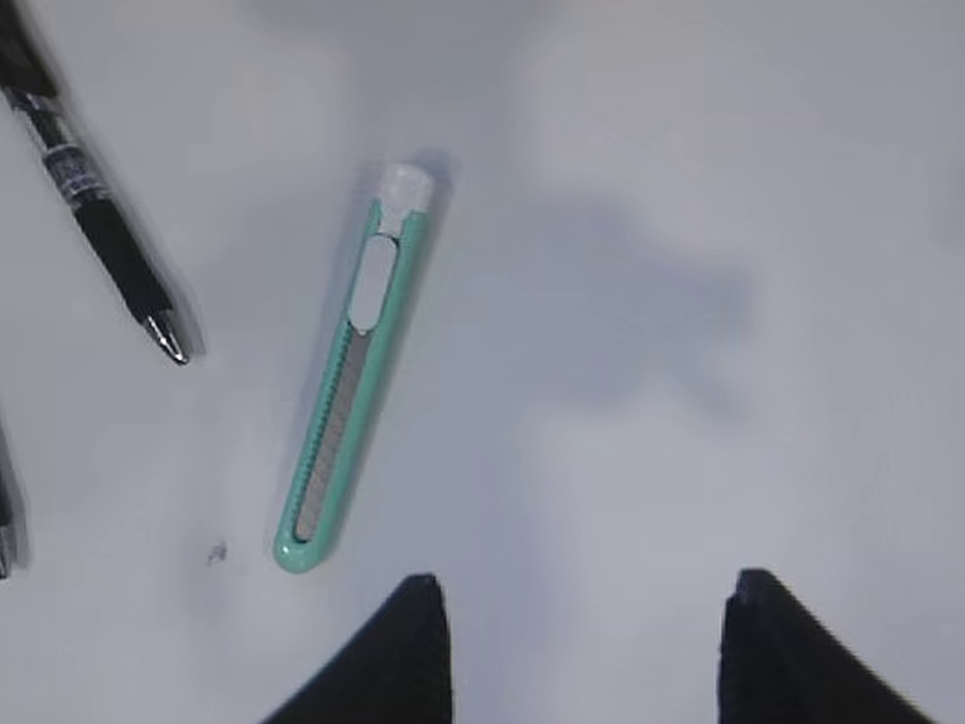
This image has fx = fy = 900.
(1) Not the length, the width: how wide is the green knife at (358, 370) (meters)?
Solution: 0.015 meters.
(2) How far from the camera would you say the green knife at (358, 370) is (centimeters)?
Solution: 27.2 centimeters.
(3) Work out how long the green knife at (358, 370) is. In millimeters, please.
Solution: 127 millimeters.
